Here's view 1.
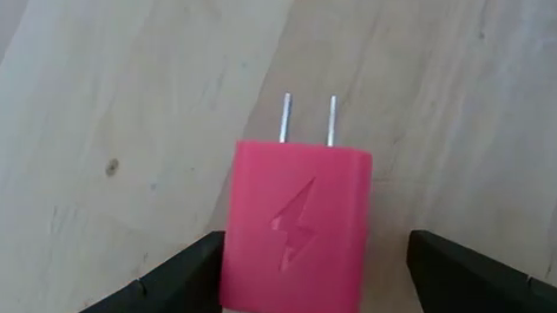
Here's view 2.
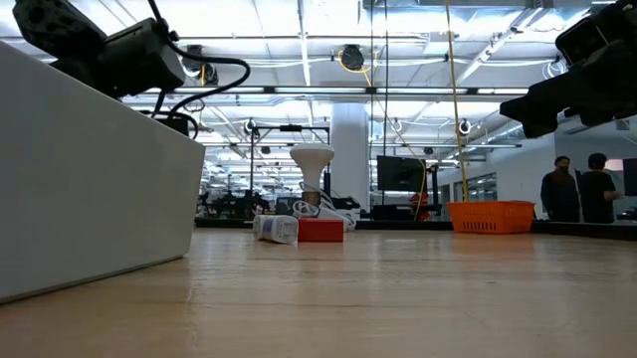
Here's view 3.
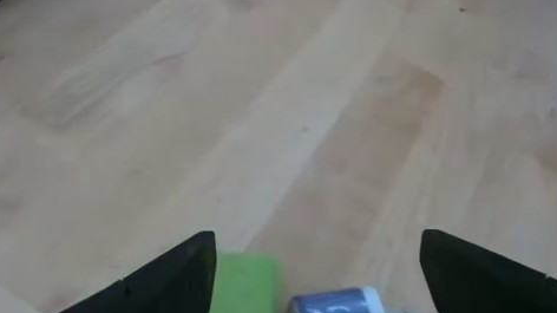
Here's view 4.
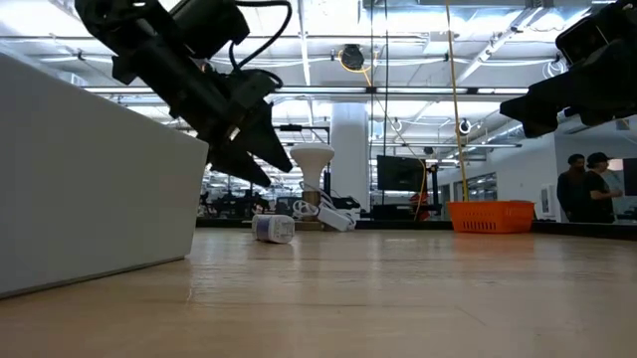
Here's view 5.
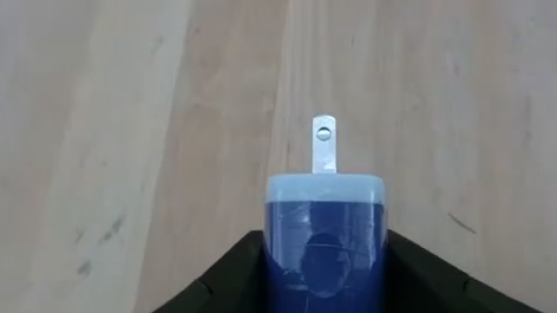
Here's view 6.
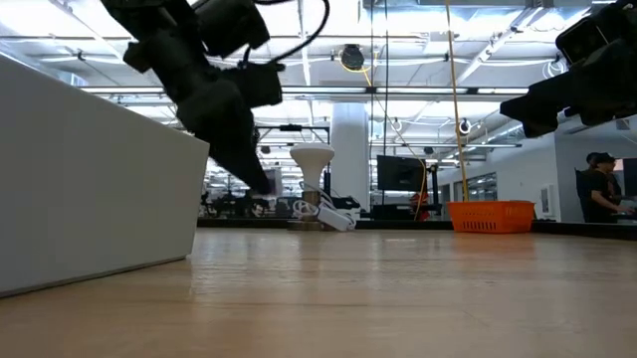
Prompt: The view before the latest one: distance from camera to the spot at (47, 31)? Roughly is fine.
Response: 19 cm

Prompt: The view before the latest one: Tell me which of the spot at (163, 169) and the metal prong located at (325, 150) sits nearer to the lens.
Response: the metal prong located at (325, 150)

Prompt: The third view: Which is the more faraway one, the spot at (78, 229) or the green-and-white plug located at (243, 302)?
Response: the spot at (78, 229)

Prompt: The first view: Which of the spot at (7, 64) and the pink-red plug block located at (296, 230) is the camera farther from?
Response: the spot at (7, 64)

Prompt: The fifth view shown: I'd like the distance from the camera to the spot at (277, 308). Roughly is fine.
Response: 8 cm

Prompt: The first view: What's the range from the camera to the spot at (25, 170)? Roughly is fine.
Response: 13 cm

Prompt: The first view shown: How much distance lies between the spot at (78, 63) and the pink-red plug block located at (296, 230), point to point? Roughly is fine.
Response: 10 cm

